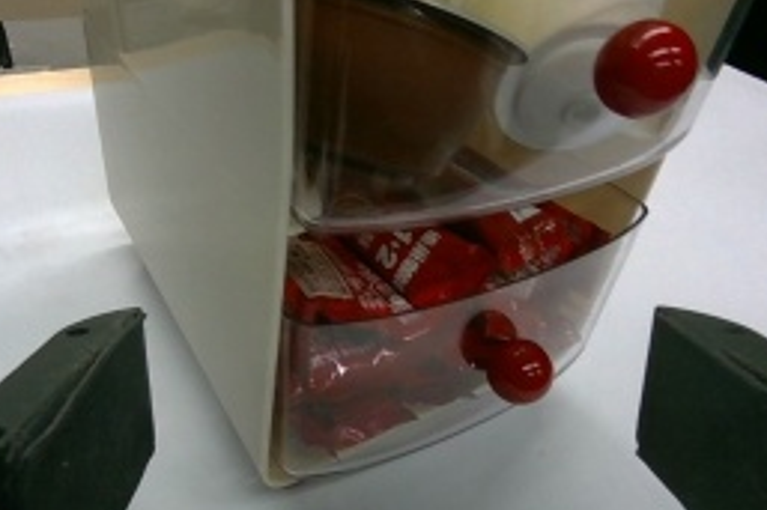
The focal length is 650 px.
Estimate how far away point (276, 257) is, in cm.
13.0
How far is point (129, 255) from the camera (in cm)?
28.4
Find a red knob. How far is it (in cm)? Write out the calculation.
Location: (646, 58)
Opposite edges: (614, 36), (677, 99)
Apparent size = √((677 − 614)² + (99 − 36)²) = 89 px
Actual size ≈ 1.6 cm
Distance from the camera = focal length × actual size / apparent size = 650 × 1.6 / 89 = 11.7 cm
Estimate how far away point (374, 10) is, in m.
0.106
